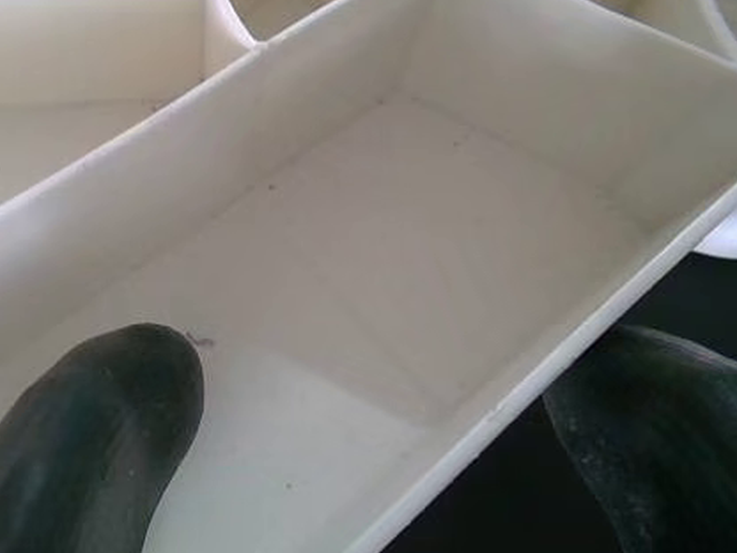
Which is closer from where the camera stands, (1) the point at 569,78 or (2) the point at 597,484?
(2) the point at 597,484

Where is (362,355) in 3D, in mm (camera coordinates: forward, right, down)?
(116, -1, 13)

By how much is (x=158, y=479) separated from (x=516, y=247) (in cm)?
7.4

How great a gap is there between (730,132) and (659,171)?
1.3 centimetres

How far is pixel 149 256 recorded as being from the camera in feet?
0.384

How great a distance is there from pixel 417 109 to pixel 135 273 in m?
0.065

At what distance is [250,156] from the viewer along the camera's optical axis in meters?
0.123

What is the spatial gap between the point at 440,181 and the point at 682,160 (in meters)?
0.041

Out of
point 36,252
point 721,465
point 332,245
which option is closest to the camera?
point 721,465

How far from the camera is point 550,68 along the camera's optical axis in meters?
0.126

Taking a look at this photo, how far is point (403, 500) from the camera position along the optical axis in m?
0.084

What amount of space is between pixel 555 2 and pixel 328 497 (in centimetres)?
8.6

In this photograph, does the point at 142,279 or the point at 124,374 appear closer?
the point at 124,374

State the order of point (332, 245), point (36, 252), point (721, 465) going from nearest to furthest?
point (721, 465) < point (36, 252) < point (332, 245)

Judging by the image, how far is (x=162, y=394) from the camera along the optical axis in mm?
80

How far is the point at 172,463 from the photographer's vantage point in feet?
0.263

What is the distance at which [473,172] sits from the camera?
0.138 m

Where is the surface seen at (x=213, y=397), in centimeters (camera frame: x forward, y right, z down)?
(10.7, -2.4, 1.9)

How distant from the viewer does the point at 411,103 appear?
0.481 ft

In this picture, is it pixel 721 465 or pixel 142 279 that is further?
pixel 142 279

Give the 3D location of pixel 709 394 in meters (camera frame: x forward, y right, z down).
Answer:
(0.071, 0.033, 0.012)

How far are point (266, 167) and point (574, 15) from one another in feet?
0.185

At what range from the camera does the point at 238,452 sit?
102 millimetres
